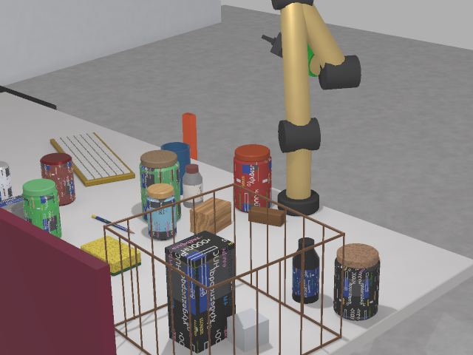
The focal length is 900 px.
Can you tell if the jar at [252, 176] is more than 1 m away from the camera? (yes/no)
Yes
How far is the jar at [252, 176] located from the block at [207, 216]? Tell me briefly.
It's about 0.16 m.
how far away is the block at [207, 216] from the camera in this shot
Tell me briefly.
The camera is 1.92 m from the block at [207, 216].
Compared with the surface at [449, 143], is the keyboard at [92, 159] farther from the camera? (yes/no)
No
